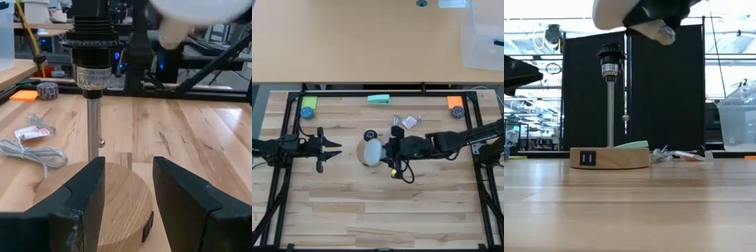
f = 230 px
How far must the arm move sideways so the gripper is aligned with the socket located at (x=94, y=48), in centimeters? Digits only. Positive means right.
-2.5

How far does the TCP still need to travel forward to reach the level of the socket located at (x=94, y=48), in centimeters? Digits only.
10.4

